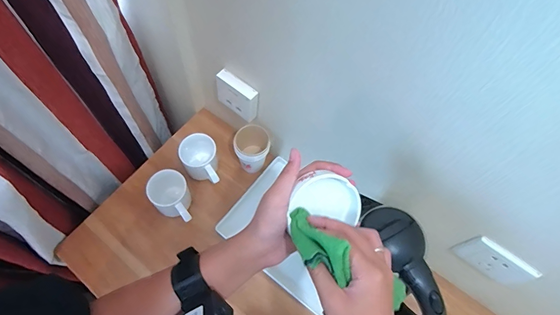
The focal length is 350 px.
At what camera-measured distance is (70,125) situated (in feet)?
1.922

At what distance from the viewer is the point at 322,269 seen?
33.5cm

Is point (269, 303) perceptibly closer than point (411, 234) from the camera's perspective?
No

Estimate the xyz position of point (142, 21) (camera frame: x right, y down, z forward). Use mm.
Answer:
(-284, -282, 698)

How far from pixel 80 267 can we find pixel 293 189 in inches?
22.06

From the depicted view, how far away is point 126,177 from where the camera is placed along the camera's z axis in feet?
2.512

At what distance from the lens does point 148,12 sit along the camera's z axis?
67.7cm

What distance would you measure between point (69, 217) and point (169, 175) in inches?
9.13

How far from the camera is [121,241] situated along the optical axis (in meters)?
0.725

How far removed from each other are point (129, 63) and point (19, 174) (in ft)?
1.002

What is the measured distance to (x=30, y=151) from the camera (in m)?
0.518

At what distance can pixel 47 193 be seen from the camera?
1.990 feet

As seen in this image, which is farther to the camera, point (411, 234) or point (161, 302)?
point (411, 234)

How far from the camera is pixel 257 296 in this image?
2.220 feet

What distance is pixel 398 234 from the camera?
0.506 m

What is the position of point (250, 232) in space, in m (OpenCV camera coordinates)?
(-0.032, 0.079, 0.377)

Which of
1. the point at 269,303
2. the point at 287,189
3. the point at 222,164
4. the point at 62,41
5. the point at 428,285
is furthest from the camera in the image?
the point at 222,164

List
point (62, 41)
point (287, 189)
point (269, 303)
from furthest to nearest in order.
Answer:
point (269, 303)
point (62, 41)
point (287, 189)

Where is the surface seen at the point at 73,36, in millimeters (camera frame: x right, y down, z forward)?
(-313, -183, 504)

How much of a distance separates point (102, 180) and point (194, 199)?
21.2 cm

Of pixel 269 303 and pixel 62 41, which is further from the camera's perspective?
pixel 269 303

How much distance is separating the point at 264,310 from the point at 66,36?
590mm

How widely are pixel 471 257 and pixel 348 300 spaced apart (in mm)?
369
